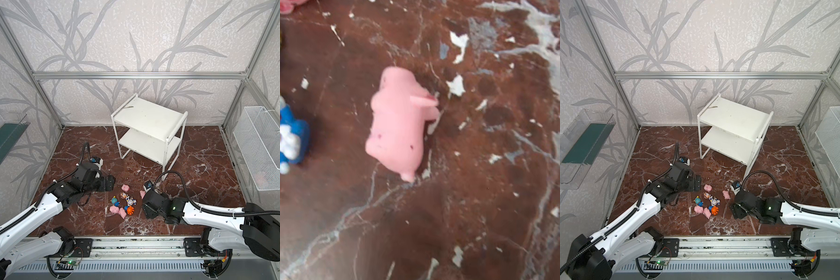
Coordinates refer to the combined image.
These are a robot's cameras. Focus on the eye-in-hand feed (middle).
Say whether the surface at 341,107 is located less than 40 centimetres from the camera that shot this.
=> Yes.
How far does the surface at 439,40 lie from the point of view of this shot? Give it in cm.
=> 17.9 centimetres.
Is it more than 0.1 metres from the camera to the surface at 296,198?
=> Yes.
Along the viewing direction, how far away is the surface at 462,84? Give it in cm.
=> 17.4 centimetres.
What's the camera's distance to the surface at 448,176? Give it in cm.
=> 16.6 centimetres.
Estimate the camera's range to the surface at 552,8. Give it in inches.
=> 7.1 inches.
